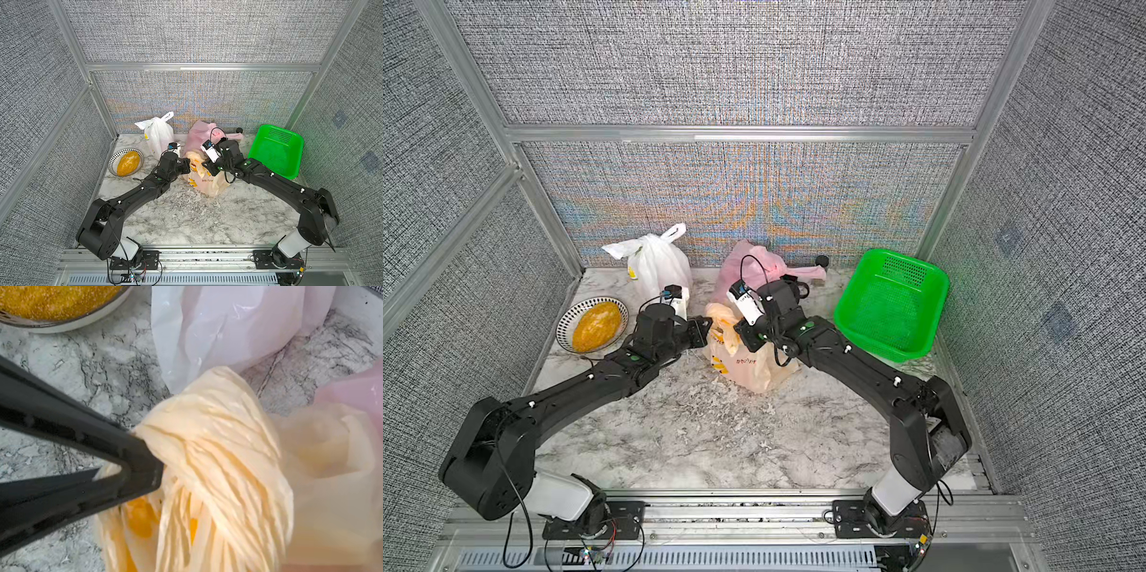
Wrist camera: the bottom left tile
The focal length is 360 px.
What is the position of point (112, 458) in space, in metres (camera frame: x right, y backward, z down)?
(-0.030, -0.143, 0.012)

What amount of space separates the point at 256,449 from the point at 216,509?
0.073 ft

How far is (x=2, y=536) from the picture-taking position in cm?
12.1

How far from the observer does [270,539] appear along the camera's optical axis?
0.097 metres

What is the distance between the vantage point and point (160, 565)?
0.422 feet

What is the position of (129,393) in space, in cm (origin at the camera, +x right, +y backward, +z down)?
(-6.6, -41.7, -3.4)

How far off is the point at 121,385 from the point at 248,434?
12.79 inches

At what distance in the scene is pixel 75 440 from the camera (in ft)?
0.435

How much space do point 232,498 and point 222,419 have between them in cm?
2.9

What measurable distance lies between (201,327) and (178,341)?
0.078 feet

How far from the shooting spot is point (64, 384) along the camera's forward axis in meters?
0.434

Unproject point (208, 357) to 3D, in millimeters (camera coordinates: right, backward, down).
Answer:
(17, -333, -59)

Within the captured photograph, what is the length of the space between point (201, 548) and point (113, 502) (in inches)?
2.18

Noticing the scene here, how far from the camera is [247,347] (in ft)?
1.099

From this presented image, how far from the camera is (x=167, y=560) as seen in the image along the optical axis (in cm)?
12.6

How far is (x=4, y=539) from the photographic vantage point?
123 millimetres

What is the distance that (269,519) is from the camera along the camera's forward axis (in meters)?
0.100
